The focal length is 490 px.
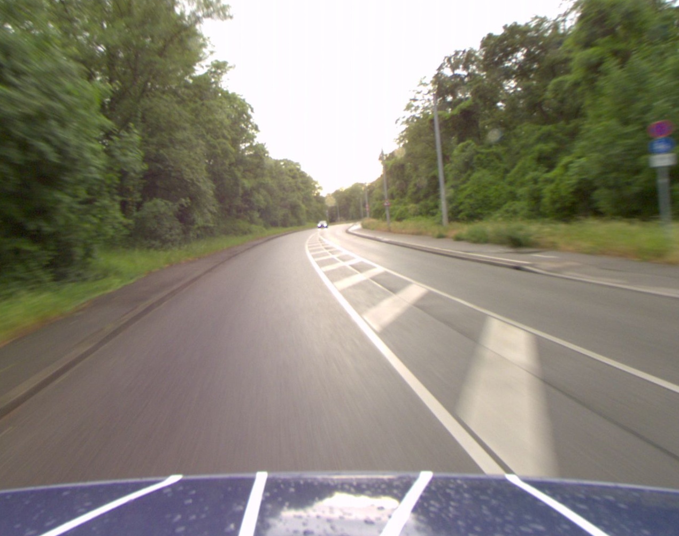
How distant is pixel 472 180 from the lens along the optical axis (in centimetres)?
3422

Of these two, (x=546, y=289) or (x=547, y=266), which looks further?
(x=547, y=266)

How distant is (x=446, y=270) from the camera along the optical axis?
15.9 metres

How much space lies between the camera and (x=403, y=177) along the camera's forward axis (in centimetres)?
6791

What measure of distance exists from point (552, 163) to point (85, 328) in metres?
30.1

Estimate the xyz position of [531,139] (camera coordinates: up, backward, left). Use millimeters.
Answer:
(8284, -32789, -11824)

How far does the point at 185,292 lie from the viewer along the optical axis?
1189cm

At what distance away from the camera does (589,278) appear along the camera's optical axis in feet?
41.5

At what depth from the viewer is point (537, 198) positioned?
29.2m

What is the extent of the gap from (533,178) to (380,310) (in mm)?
22748

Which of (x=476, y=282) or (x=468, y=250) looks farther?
(x=468, y=250)

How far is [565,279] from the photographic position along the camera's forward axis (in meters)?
12.7

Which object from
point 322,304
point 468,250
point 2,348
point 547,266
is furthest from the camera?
point 468,250

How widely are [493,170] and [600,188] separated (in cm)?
1473

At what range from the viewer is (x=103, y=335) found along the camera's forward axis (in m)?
7.03

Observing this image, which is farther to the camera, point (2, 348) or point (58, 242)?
point (58, 242)

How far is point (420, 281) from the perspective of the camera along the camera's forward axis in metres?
13.4

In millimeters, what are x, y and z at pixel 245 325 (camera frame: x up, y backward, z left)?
(-950, -8125, 1638)

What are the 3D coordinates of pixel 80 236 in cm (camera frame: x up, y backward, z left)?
(77, -1127, 651)

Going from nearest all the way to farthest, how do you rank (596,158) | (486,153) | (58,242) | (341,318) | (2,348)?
(2,348)
(341,318)
(58,242)
(596,158)
(486,153)

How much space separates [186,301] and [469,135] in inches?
1621

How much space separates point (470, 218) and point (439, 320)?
26539mm

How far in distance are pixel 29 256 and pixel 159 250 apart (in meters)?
9.42
